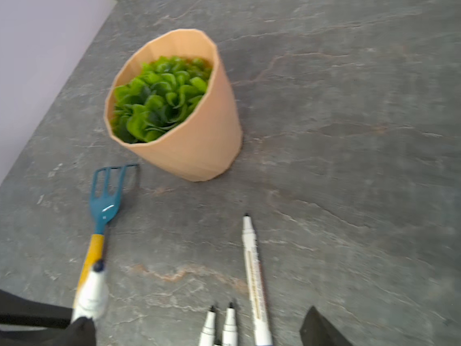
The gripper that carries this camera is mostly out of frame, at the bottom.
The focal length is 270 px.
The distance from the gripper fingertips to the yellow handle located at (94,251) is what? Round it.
32 centimetres

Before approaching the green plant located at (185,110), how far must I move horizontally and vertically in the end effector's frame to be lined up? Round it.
left 1 centimetre; up 2 centimetres

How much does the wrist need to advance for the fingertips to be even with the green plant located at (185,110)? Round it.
20 centimetres

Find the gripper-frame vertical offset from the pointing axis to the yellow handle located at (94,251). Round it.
down 17 centimetres

